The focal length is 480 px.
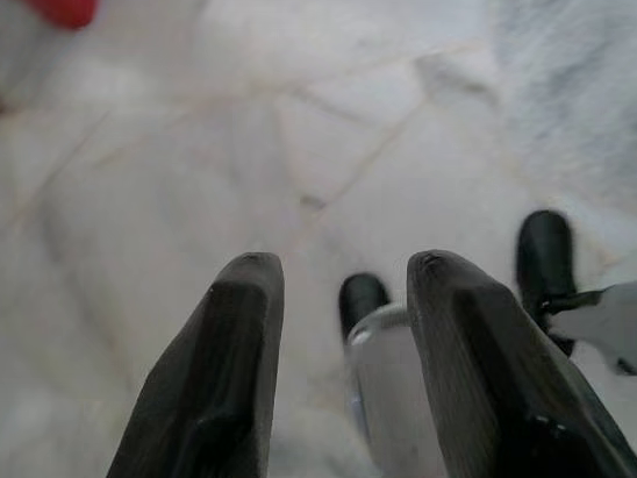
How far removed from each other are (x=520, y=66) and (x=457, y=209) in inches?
8.04

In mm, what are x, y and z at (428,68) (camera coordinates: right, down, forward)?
(145, -226, 623)

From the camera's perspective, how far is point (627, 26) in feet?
1.997

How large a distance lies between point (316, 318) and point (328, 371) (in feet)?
0.245

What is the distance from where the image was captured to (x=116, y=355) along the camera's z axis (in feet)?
2.147

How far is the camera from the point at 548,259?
602 millimetres

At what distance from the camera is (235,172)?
25.09 inches

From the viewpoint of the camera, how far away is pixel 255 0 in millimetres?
628

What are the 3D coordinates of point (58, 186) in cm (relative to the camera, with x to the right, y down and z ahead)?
(-36.3, -7.3, 64.9)

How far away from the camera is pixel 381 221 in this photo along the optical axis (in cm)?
63.4

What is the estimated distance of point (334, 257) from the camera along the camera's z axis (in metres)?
0.638

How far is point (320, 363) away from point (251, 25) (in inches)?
18.38

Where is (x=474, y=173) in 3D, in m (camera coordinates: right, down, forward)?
(0.207, -0.086, 0.627)

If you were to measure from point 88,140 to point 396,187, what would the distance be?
0.428 meters

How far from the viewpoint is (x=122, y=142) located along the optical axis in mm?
641

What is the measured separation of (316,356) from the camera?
64.3 cm

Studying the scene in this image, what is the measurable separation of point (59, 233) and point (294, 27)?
16.98 inches

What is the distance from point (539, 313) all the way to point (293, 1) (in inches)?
20.29
